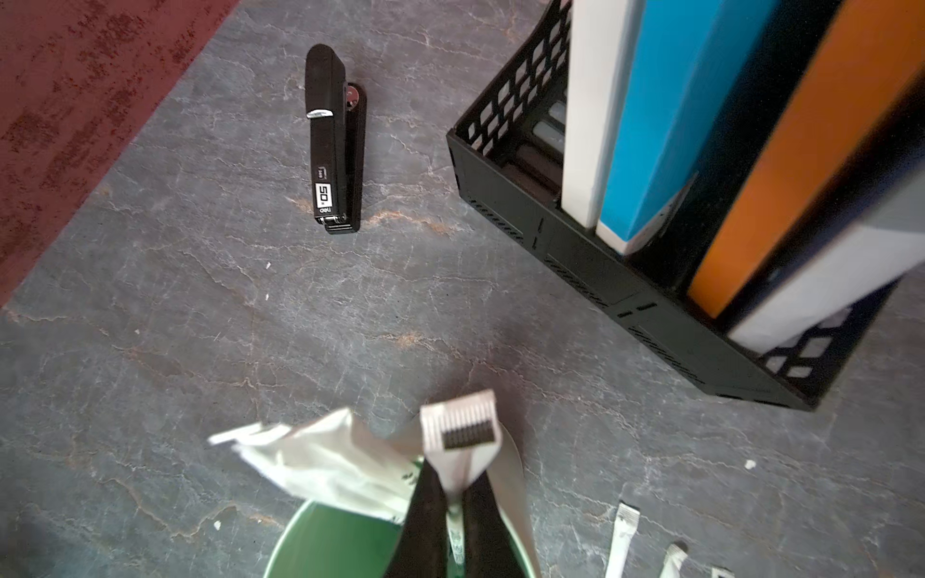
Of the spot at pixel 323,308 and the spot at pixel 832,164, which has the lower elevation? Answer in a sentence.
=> The spot at pixel 323,308 is lower.
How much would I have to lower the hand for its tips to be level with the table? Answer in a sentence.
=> I'd estimate 17.7 cm.
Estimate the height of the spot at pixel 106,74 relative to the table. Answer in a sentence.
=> It's 1.7 cm up.
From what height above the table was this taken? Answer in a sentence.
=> It's 28.0 cm up.
